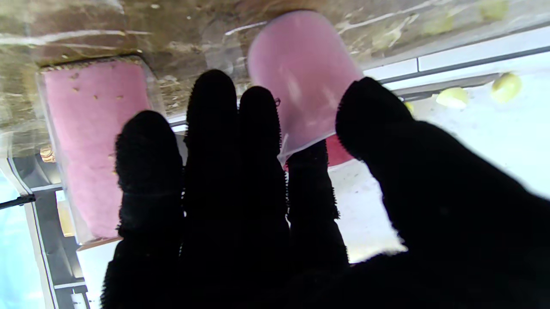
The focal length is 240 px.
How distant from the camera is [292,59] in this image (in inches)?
5.09

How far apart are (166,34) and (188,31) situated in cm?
1.2

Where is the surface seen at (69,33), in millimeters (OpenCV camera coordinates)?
(-90, -55, 105)

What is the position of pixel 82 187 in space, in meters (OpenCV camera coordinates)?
(-0.103, 0.019, 0.131)

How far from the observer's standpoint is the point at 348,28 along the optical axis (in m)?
0.17

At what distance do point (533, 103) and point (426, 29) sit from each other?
0.32 metres

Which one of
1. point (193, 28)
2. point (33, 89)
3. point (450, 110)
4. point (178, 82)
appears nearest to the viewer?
point (193, 28)

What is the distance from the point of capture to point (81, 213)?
13.2 cm

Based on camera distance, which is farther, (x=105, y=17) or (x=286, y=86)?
(x=286, y=86)

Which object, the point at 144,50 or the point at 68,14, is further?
the point at 144,50

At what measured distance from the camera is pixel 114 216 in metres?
0.13

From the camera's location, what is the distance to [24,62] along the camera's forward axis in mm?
121

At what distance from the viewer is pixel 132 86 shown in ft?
0.45

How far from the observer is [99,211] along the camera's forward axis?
13.2 centimetres

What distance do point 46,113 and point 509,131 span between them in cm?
58.8

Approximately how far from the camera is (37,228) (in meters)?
0.58

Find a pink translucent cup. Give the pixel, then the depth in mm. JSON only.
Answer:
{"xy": [303, 72], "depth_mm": 127}

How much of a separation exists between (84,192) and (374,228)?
46.9 cm
